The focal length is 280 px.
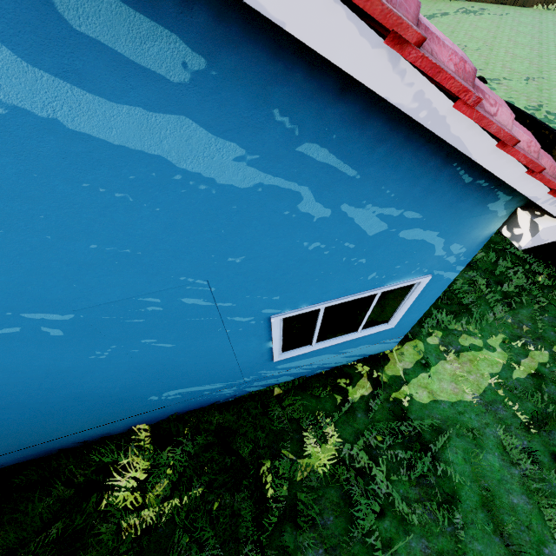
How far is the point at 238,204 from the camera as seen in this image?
174 cm

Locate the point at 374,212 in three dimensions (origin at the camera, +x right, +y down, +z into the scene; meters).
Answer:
(0.75, -0.51, 2.16)

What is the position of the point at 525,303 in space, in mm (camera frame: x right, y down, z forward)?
(5616, 582, 6316)

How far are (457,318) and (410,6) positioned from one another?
652 centimetres

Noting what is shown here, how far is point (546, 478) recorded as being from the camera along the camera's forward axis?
4523mm

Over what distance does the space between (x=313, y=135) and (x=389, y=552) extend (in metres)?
5.56

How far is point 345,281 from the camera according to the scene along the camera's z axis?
2889 mm

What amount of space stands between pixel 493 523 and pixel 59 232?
6558mm

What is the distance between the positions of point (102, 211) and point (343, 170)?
1.43 m

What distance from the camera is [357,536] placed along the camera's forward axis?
13.5ft

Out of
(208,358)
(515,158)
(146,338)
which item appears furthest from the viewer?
(208,358)

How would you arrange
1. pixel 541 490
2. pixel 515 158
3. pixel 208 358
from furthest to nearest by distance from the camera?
pixel 541 490 → pixel 208 358 → pixel 515 158

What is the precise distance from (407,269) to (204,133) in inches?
101

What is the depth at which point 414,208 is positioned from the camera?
2.27 metres

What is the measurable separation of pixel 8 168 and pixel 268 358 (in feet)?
11.3

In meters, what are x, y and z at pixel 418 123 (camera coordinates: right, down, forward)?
(0.83, -0.91, 1.64)

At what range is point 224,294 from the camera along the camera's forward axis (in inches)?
97.2

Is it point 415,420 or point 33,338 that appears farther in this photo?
point 415,420

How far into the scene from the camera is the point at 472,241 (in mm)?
3000

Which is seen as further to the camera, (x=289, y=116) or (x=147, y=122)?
(x=289, y=116)

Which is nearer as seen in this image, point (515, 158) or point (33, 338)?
point (515, 158)

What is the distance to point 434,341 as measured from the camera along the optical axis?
19.3 ft

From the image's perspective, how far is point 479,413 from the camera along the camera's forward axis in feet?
16.7
